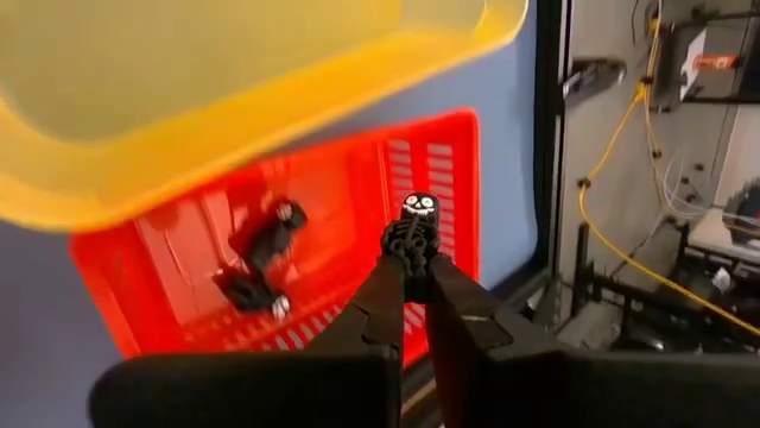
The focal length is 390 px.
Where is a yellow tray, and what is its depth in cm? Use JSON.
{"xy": [157, 89], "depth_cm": 14.1}
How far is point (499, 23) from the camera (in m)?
0.163
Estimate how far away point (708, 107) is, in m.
3.256
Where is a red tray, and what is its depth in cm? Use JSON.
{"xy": [149, 260], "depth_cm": 15.4}
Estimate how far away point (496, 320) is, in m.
0.068
